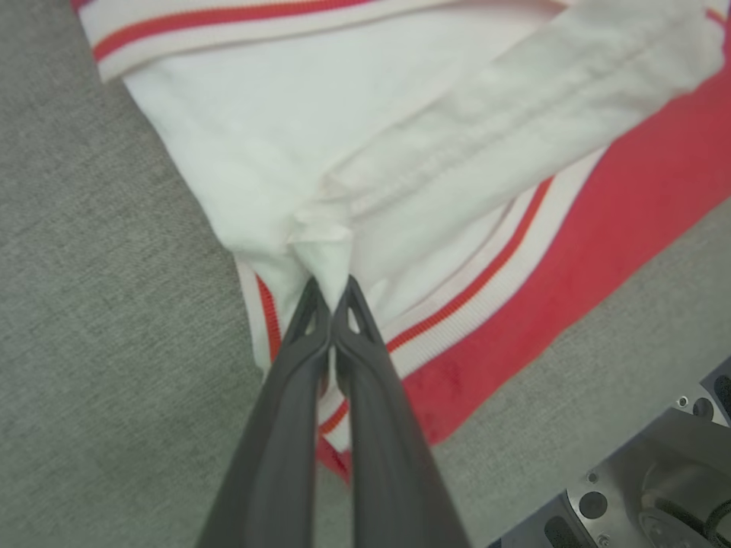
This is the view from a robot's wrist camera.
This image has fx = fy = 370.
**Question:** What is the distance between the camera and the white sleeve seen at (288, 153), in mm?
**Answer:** 103

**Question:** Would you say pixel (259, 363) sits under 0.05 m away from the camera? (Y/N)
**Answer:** N

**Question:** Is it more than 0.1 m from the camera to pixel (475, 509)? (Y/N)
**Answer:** Y

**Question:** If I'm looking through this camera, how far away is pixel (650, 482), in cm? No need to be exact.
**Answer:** 33

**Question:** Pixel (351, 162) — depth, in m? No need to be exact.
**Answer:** 0.10

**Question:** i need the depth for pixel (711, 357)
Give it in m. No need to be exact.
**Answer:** 0.15

